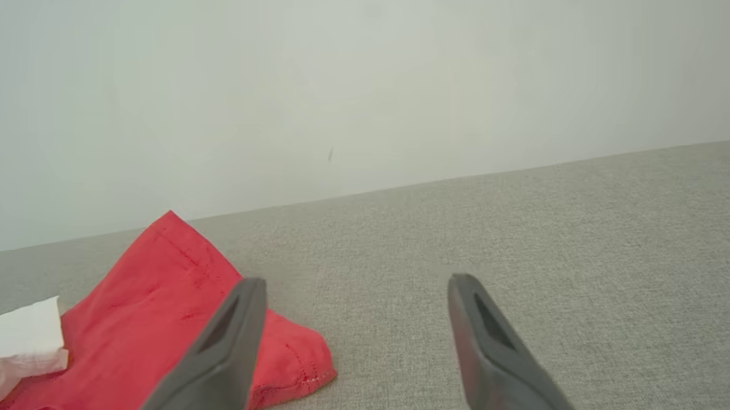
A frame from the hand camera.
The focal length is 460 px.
The range from the camera to pixel (314,335) is 23.4 cm.
distance from pixel (302,354) to pixel (691,28) is roughly 60.1 cm
The depth at pixel (479,348) is 8.4 cm.
The estimated depth of pixel (564,88) from the camera is 59.1 cm.
Taking depth into account, pixel (612,110) and pixel (479,348) are 60.6 cm apart.
